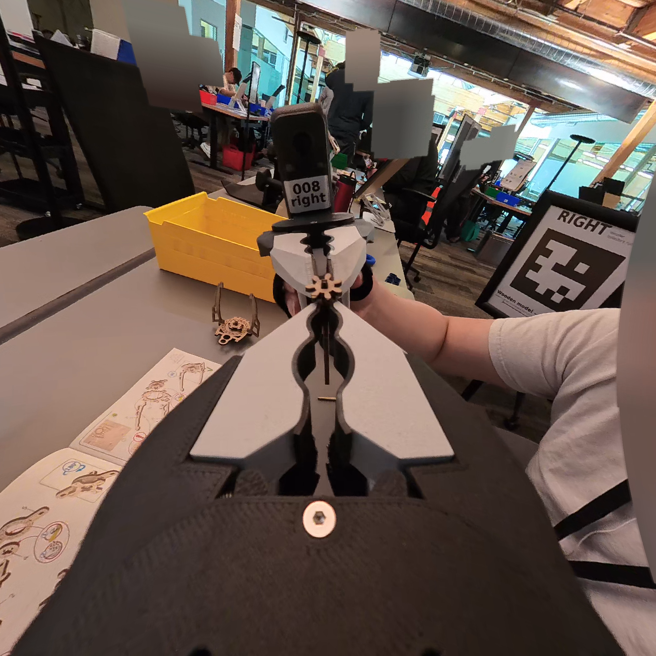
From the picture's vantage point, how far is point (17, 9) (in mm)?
3454

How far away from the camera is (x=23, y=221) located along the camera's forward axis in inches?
68.18

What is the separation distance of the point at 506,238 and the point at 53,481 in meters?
4.62

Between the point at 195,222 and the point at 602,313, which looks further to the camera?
the point at 195,222

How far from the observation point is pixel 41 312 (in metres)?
0.37

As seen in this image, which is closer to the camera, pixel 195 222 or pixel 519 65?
pixel 195 222

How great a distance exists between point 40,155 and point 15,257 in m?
1.59

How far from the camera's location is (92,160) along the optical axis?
0.71 meters

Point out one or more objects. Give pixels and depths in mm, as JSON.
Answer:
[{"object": "yellow bin", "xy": [209, 241], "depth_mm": 462}, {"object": "small wooden gear", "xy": [324, 285], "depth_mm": 134}, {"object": "tiny wooden pin", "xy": [326, 398], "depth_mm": 384}, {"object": "part-built wooden assembly", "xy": [234, 323], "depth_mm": 429}, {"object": "thin wooden axle stick", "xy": [326, 349], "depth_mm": 154}]

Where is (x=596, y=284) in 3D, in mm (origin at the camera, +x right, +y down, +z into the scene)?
(561, -91, 576)

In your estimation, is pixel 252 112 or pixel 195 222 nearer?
pixel 195 222

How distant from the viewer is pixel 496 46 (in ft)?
14.66

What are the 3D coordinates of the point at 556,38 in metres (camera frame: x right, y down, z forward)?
(3.439, -4.365, 4.144)

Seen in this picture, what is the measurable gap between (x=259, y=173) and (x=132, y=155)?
0.39 m

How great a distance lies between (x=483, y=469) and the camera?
0.06m

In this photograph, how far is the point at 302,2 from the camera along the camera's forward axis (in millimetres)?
4644

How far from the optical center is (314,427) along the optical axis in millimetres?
346
